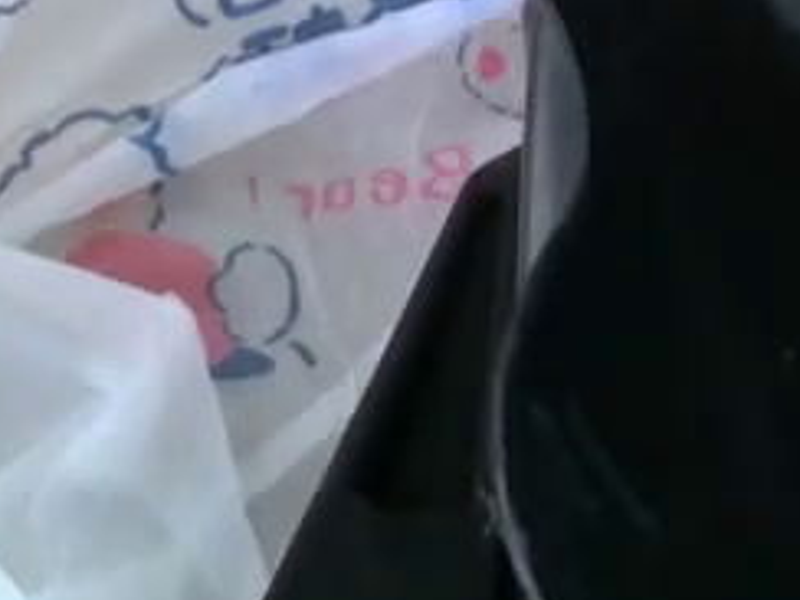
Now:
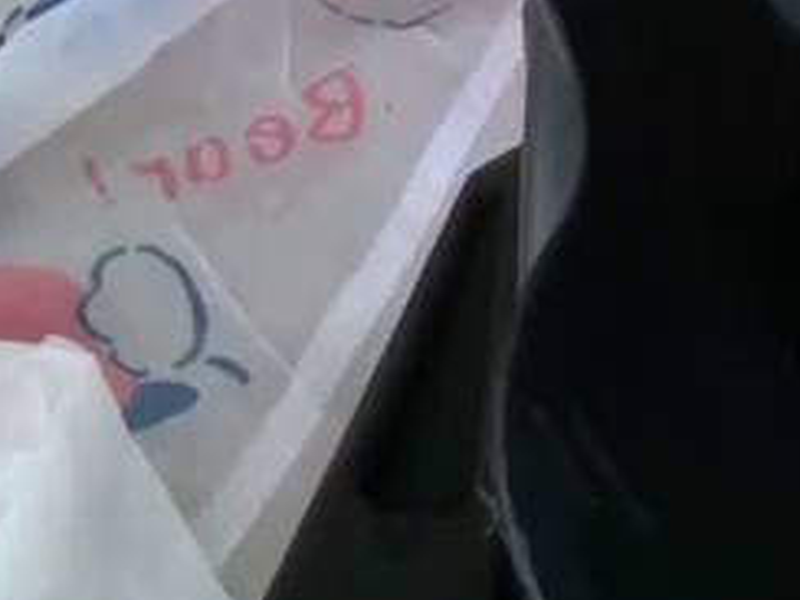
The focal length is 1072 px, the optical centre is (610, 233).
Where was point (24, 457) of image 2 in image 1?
[133, 374]
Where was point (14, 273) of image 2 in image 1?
[173, 245]
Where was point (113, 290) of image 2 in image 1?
[238, 274]
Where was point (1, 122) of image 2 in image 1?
[192, 135]
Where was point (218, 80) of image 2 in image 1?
[361, 134]
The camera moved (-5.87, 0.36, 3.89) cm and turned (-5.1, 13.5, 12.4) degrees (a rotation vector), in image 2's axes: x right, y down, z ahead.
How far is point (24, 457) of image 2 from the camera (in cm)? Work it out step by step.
Same point in image 1: (133, 374)
Lens distortion: small
With the camera's turn undone = (133, 374) rotated by (5.1, -13.5, -12.4) degrees = (-161, 433)
Parallax in x = -161 − 24 = -185 px
Pixels from centre = -161 − 610 = -771 px
Depth = (focal length × move right − pixels from centre × move ahead) / parallax = (1072 × (-5.87) − (-771) × 3.89) / (-185) = (-6292.64 − (-2999.19)) / (-185) = -3293.45 / (-185) = 17.8 cm
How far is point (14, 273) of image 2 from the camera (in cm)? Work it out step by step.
Same point in image 1: (173, 245)
Lens distortion: small
With the camera's turn undone = (173, 245) rotated by (5.1, -13.5, -12.4) degrees = (-153, 281)
Parallax in x = -153 − 14 = -167 px
Pixels from centre = -153 − 610 = -763 px
Depth = (focal length × move right − pixels from centre × move ahead) / parallax = (1072 × (-5.87) − (-763) × 3.89) / (-167) = (-6292.64 − (-2968.07)) / (-167) = -3324.57 / (-167) = 19.9 cm
